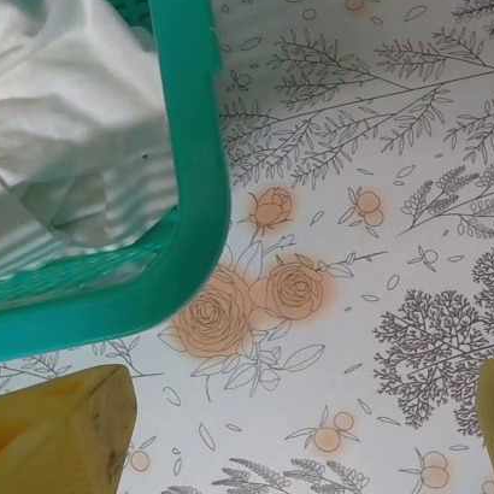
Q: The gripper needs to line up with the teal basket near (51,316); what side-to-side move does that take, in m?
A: 0.066 m to the left.
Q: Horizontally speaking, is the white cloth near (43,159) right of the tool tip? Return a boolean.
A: False
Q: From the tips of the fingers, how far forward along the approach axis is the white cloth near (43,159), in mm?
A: Around 154 mm.
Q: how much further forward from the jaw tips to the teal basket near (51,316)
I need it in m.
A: Around 0.029 m.
